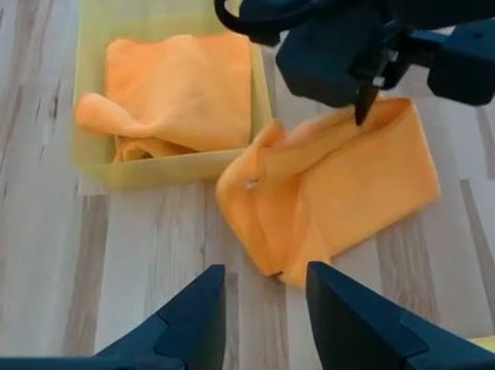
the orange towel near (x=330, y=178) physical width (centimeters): 11.8
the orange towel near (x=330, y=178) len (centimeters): 18.8
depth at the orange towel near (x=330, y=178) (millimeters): 352
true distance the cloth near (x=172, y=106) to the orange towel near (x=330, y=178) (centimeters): 16.0
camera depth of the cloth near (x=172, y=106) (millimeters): 363
